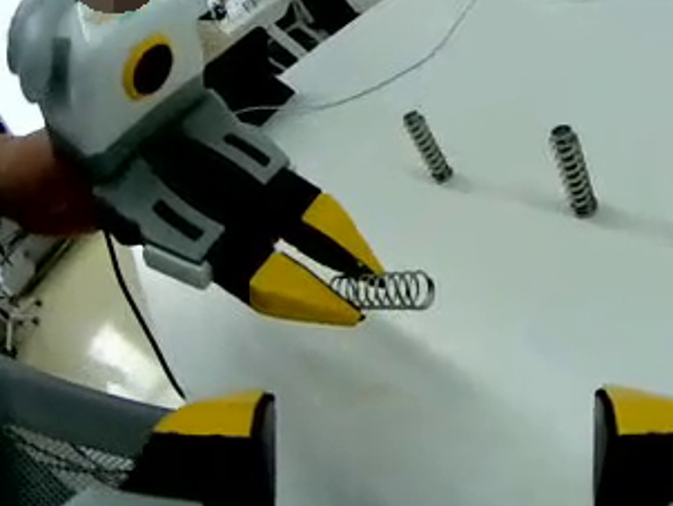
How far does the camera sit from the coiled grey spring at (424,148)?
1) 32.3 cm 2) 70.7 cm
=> 1
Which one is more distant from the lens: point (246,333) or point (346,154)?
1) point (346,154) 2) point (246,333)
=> 1
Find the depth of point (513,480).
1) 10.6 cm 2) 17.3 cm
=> 2
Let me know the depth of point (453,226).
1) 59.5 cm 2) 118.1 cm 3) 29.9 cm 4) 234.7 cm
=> 3
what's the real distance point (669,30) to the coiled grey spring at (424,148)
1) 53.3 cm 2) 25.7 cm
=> 2
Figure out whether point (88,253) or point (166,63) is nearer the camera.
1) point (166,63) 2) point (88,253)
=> 1
